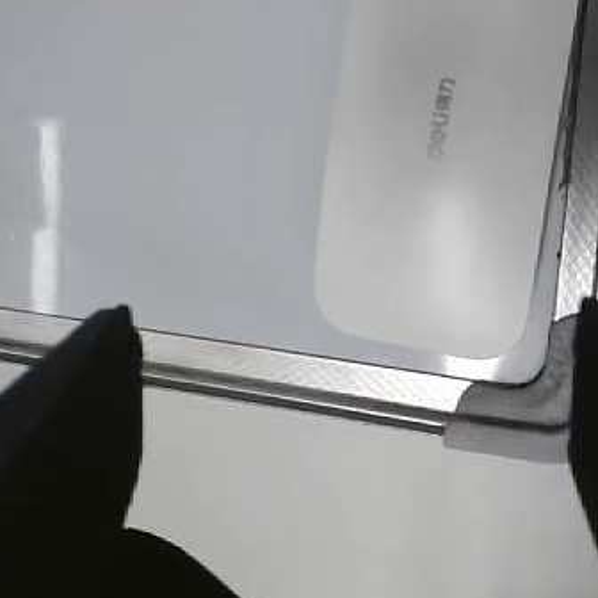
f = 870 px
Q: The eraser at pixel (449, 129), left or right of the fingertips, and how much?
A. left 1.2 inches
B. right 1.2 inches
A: B
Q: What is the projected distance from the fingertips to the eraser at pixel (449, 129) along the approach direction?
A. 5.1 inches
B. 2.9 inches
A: A
